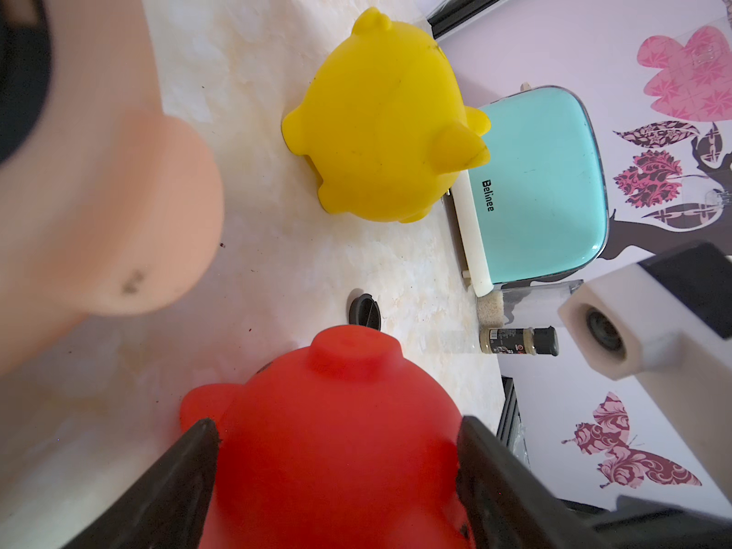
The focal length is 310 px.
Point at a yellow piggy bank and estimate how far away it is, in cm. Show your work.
Position in the image: (383, 124)
Edge pixels: (325, 61), (441, 196)
Size in the image = sqrt((441 - 325)**2 + (196 - 61)**2) = 178 px
Physical size ~ 10.5 cm
Depth = focal length * physical size / size in the image = 310 * 10.5 / 178 = 18.3 cm
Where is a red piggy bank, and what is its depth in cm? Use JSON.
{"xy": [337, 462], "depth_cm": 8.2}
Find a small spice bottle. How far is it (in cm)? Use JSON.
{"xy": [499, 340], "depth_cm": 50.3}
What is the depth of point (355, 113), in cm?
17.4
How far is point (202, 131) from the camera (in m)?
0.158
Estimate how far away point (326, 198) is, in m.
0.220
